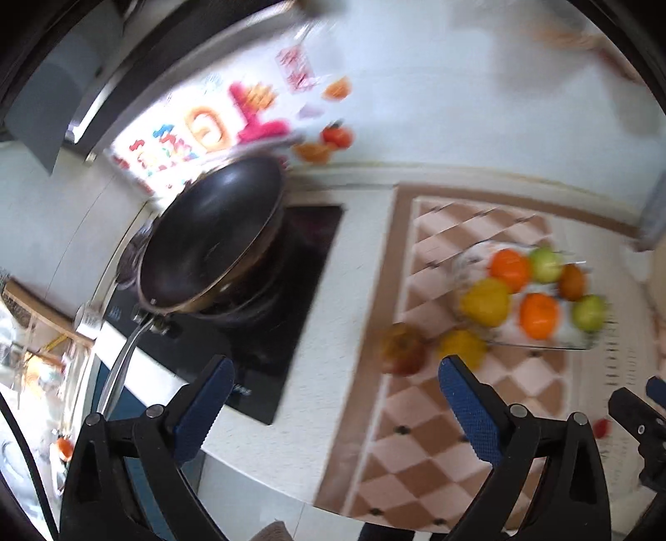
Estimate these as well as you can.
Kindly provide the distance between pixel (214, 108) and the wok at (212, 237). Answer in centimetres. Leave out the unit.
27.5

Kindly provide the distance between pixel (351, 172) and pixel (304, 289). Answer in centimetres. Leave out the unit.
25.2

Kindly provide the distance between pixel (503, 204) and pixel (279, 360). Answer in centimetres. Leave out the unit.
47.4

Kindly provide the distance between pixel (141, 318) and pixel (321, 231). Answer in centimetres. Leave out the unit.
45.0

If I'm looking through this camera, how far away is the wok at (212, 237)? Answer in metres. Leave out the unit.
0.448

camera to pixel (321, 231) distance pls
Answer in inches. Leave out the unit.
18.1

